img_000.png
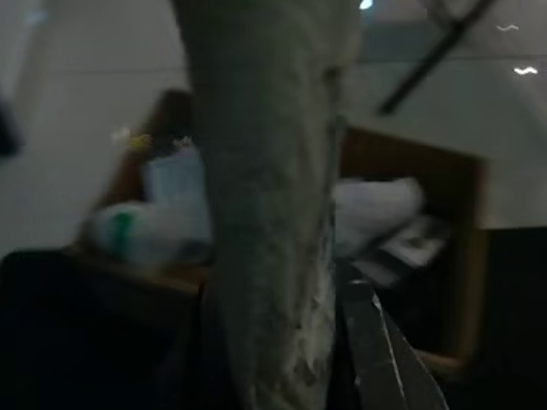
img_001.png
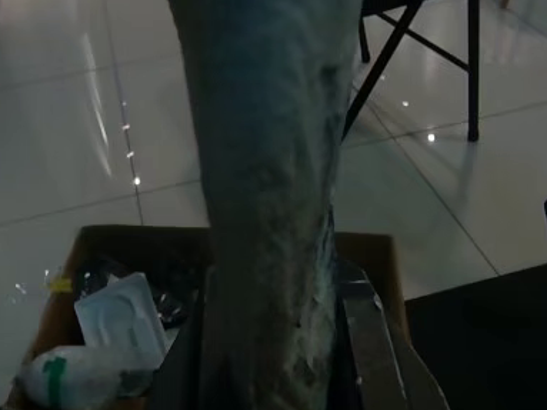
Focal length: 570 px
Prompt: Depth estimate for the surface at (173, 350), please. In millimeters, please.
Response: about 74 millimeters

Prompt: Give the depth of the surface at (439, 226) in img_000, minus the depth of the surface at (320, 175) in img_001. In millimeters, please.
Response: 614 millimeters

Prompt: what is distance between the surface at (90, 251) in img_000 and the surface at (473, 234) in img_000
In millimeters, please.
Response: about 379 millimeters

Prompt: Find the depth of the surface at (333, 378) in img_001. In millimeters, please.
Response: about 69 millimeters

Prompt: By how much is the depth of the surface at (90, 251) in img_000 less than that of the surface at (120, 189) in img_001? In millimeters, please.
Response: 475 millimeters

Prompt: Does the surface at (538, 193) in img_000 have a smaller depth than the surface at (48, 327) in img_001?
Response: no

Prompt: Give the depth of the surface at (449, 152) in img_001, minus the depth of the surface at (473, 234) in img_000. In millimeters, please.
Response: 477 millimeters

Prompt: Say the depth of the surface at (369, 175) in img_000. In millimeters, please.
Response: about 687 millimeters

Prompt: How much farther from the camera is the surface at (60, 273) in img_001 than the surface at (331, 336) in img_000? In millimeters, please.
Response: 585 millimeters

